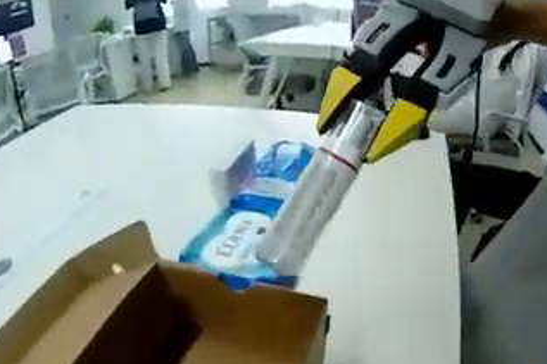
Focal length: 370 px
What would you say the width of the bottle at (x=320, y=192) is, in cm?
2.9 centimetres
